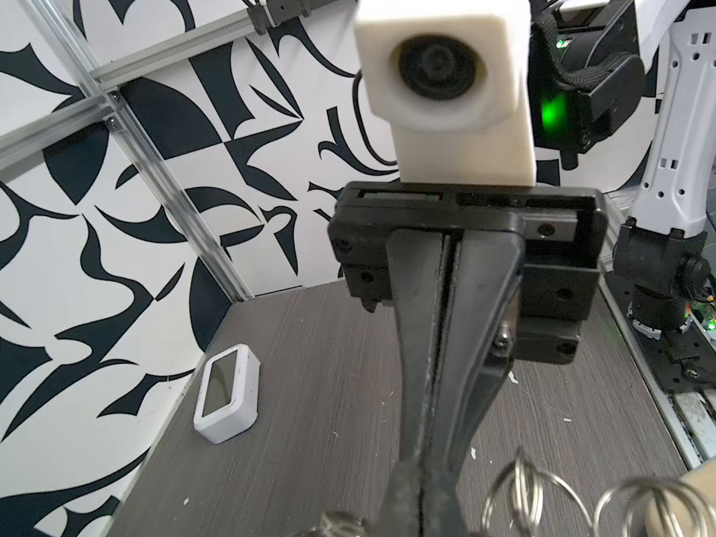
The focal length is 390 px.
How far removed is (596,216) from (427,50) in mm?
85

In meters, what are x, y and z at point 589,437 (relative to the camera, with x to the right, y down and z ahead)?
(0.255, 0.173, 0.395)

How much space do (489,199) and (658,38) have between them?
0.722 ft

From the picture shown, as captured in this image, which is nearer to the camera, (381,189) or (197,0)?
(381,189)

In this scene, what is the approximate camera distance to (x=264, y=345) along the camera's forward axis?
0.756 metres

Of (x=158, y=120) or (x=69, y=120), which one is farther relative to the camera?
(x=158, y=120)

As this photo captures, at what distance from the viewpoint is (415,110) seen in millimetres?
91

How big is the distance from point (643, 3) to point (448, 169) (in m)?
0.206

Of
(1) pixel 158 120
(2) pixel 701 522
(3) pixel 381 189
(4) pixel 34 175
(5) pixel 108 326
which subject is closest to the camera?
(3) pixel 381 189

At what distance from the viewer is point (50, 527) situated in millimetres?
564

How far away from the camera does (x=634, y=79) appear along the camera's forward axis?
208 mm

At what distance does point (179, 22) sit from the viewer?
0.665 m

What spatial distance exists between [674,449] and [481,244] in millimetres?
405

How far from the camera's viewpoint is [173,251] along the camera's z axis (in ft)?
2.758

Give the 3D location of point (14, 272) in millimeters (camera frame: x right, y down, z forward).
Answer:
(-445, 5, 594)

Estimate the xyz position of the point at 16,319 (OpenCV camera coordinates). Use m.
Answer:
(-0.434, 0.062, 0.584)

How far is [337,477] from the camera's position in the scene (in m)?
0.494

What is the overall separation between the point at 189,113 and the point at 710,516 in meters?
0.863

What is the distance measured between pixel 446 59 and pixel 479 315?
0.212 feet

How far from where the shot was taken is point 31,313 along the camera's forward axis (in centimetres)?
60.1

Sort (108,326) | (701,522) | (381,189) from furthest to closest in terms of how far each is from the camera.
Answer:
(108,326) > (701,522) > (381,189)

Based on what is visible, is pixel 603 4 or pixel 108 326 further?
pixel 108 326

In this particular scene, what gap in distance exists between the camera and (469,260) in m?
0.119
